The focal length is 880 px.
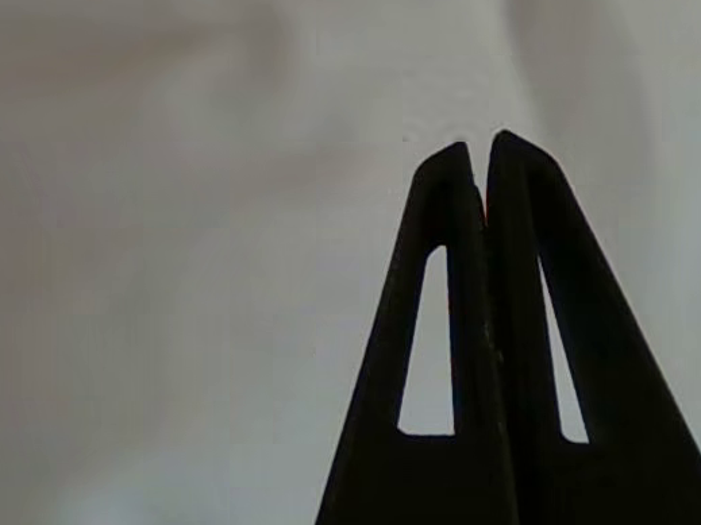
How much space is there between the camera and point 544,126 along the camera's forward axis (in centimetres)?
30.3

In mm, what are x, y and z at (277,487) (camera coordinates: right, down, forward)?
(-16, 53, 212)

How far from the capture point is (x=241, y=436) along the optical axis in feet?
0.674

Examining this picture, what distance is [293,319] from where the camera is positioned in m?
0.217

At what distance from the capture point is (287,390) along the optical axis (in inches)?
8.41

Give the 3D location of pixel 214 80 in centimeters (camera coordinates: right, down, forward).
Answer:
(-3.5, -4.8, 23.0)

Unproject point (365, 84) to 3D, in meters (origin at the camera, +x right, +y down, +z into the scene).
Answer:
(0.005, -0.054, 0.260)

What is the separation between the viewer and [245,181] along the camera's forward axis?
8.69 inches

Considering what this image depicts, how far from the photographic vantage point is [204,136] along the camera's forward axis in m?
0.220

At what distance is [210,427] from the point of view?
7.90 inches

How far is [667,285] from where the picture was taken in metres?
0.336

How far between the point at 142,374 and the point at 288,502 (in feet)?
0.163

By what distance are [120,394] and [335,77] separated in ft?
0.368

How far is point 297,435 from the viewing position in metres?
0.215
